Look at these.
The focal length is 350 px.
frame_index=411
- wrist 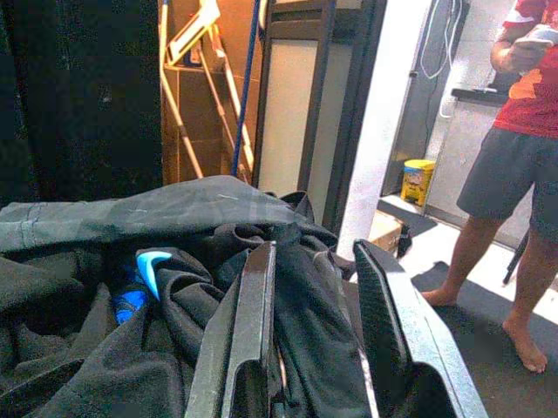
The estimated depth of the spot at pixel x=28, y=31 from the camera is 0.305 meters.
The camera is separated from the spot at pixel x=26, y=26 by 0.303 meters.
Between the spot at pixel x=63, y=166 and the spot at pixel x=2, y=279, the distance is 0.207 meters.
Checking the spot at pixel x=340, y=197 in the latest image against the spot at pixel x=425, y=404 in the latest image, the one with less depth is the spot at pixel x=425, y=404 in the latest image.
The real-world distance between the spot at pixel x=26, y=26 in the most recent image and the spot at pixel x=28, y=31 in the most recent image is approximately 0.003 meters.
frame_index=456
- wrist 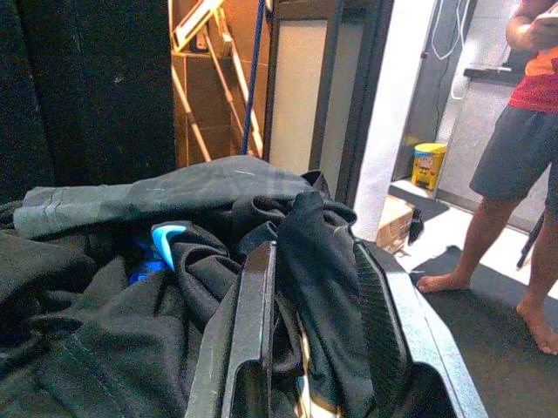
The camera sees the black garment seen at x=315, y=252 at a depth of 0.206 meters.
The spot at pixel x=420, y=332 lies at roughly 0.072 meters from the camera.
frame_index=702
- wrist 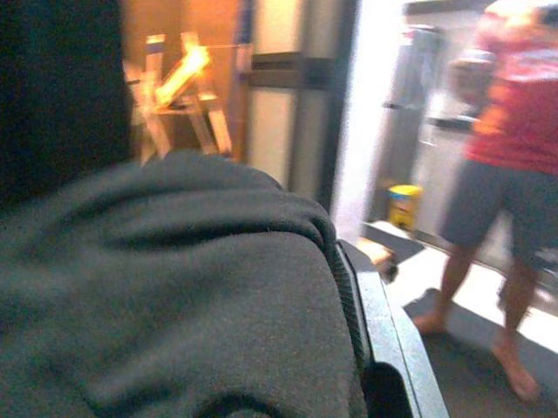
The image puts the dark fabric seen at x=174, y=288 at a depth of 0.072 meters.
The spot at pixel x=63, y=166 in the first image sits 0.362 meters from the camera.
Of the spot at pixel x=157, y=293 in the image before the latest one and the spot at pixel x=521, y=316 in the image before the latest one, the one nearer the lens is the spot at pixel x=157, y=293 in the image before the latest one.
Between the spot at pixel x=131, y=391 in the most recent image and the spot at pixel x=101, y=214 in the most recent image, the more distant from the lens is the spot at pixel x=101, y=214 in the most recent image.
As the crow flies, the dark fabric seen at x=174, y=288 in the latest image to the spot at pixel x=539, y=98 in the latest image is 1.208 meters.
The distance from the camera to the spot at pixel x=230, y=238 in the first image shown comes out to 0.229 meters.
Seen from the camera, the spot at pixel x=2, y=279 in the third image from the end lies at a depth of 0.186 meters.
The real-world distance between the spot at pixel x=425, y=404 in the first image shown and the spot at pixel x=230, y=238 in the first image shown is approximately 0.173 meters.
